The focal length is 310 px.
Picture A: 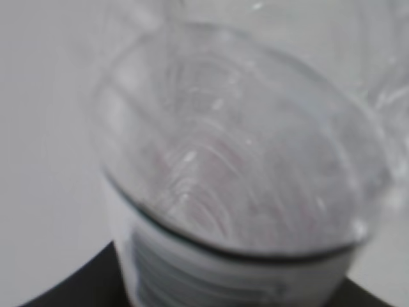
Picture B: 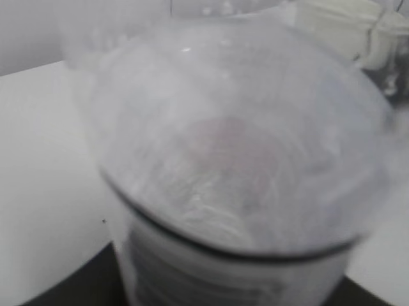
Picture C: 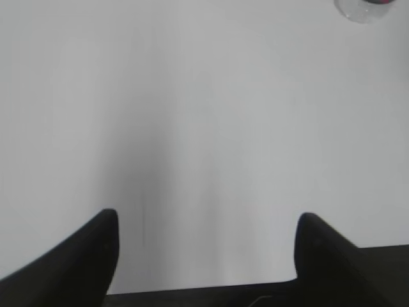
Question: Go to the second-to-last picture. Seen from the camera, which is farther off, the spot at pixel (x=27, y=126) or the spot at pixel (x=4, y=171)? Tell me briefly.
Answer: The spot at pixel (x=27, y=126) is farther.

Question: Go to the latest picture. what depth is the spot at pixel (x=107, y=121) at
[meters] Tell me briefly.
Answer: I'd estimate 0.359 m.

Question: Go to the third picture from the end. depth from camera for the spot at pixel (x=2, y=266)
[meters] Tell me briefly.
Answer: About 0.274 m.

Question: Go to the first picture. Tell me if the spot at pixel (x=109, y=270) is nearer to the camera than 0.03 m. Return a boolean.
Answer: false

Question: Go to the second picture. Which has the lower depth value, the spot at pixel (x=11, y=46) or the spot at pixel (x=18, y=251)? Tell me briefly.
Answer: The spot at pixel (x=18, y=251) sits closer.

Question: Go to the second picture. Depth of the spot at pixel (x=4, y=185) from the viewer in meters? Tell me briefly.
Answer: The camera is 0.179 m from the spot at pixel (x=4, y=185).

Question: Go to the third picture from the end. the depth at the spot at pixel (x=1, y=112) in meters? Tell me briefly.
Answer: Around 0.295 m.

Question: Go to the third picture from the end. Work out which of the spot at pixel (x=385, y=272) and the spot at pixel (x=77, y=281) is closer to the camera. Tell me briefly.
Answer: That's the spot at pixel (x=77, y=281).

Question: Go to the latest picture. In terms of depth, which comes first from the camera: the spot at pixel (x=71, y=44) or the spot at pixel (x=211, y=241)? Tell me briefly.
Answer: The spot at pixel (x=211, y=241) sits closer.

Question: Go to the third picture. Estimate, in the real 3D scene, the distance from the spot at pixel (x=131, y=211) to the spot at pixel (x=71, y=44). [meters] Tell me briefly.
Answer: Roughly 0.224 m in a straight line.

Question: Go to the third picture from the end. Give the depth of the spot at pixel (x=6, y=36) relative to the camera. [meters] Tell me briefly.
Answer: It's 0.315 m away.

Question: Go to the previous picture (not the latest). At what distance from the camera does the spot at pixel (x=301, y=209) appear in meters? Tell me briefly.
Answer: Looks like 0.230 m.

